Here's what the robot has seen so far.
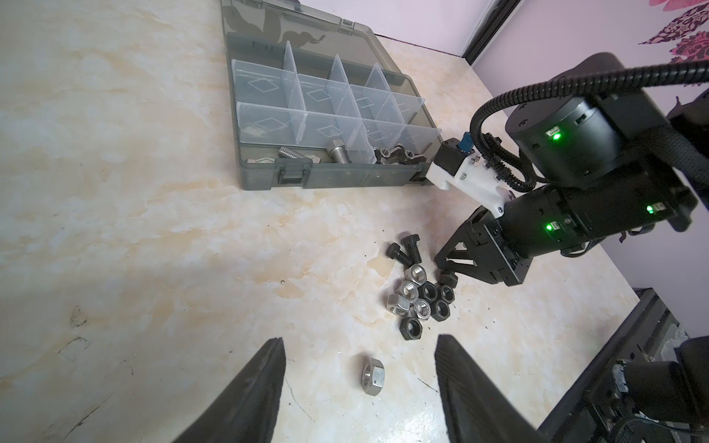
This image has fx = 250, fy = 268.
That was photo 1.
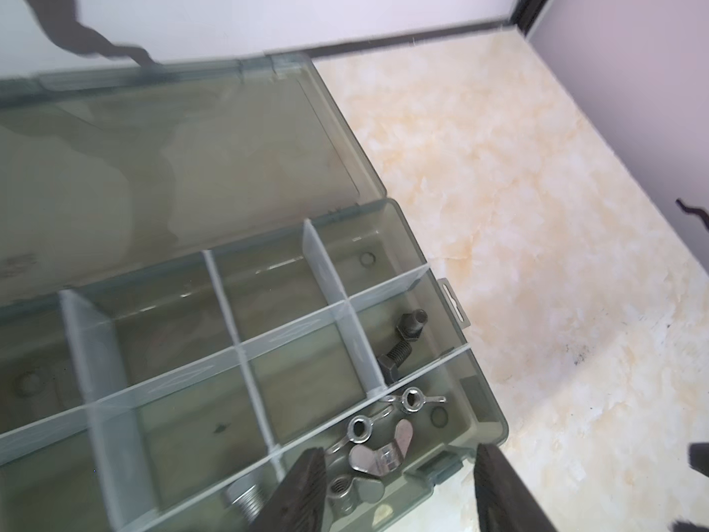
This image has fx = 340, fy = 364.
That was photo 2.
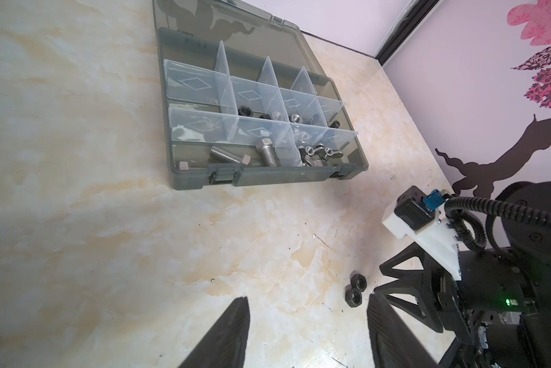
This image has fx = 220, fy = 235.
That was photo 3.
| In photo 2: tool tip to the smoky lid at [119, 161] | 32.3 cm. |
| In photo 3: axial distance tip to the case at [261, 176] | 19.0 cm. |
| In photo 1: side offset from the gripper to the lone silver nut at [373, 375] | Right by 1.5 cm. |
